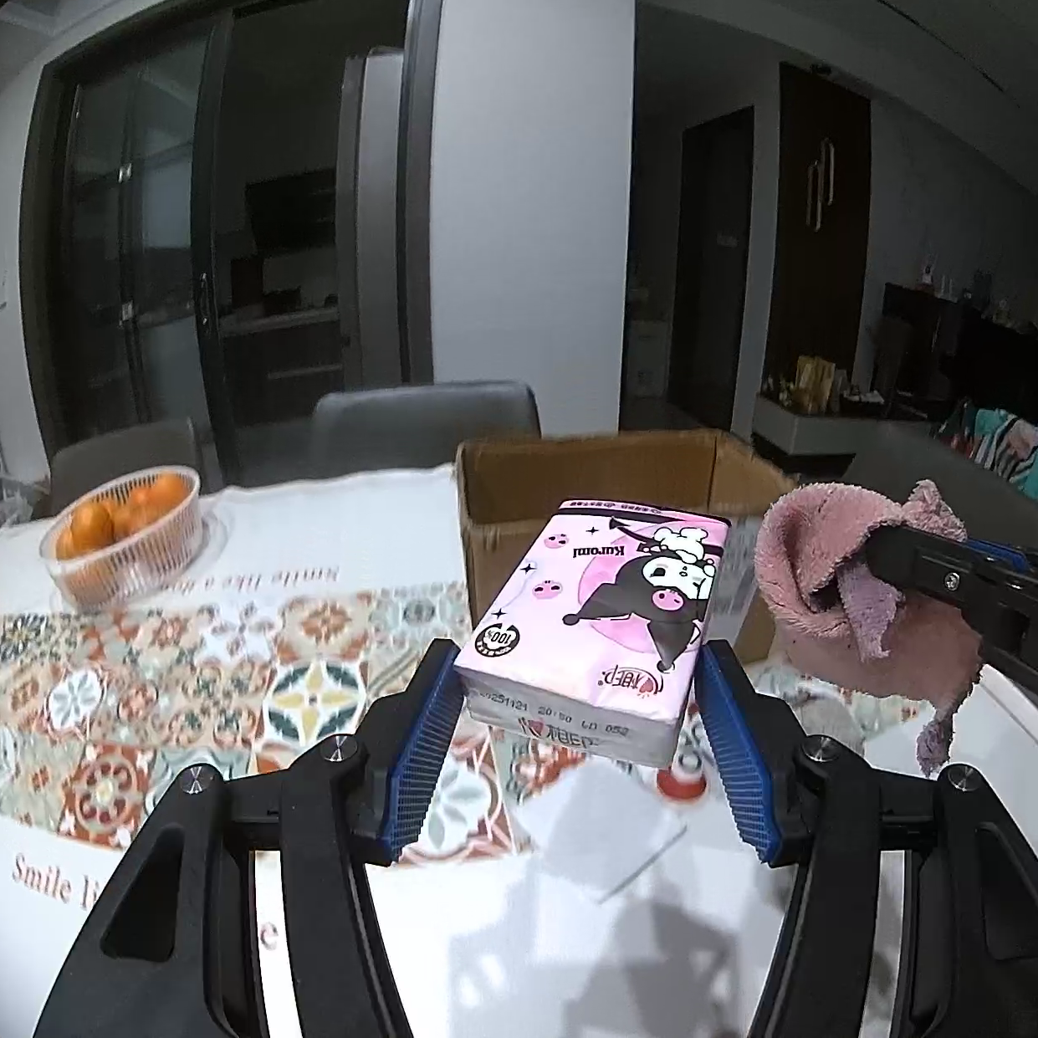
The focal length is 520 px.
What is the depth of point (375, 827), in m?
0.06
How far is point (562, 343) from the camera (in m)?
1.51
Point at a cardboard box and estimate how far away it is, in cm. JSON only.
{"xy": [512, 484], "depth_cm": 42.6}
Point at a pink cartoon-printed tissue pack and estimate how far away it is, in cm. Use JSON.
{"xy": [582, 654], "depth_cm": 11.2}
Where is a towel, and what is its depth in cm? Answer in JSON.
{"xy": [856, 631], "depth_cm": 15.2}
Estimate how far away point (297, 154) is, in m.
2.39
